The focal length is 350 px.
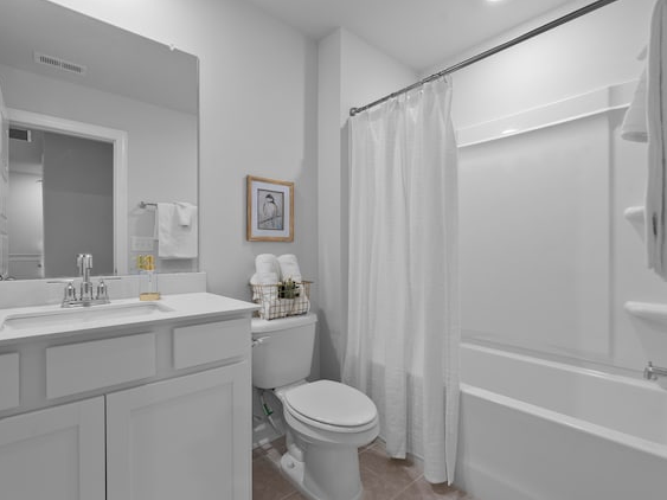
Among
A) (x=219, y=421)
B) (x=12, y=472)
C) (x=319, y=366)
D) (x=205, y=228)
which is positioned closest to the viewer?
(x=12, y=472)

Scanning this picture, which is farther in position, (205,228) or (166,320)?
(205,228)

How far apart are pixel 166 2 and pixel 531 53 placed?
6.90ft

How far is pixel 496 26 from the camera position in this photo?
2229 millimetres

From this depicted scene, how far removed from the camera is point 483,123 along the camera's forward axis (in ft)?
7.79

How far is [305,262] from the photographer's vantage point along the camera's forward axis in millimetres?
2285

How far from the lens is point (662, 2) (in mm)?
865

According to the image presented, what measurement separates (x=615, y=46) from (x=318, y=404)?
7.77 ft

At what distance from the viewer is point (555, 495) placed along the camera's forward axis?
135 centimetres

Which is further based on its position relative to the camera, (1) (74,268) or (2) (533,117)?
(2) (533,117)

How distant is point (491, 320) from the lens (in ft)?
7.63

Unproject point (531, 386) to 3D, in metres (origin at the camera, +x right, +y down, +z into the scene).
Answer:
(1.15, 0.80, 2.04)

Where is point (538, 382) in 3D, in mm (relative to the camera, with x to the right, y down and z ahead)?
(1173, 757, 2017)

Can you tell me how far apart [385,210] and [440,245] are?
39cm

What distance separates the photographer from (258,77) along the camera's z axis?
80.8 inches

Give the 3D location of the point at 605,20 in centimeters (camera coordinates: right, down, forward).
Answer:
(145, -122, 189)

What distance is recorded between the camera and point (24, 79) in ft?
4.47

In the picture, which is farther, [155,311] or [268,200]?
[268,200]

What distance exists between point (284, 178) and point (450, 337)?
132 cm

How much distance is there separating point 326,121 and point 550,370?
2.00m

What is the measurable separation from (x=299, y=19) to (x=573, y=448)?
8.39 ft

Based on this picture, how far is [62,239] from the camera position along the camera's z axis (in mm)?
1440

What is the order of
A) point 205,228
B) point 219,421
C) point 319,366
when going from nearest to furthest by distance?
point 219,421
point 205,228
point 319,366
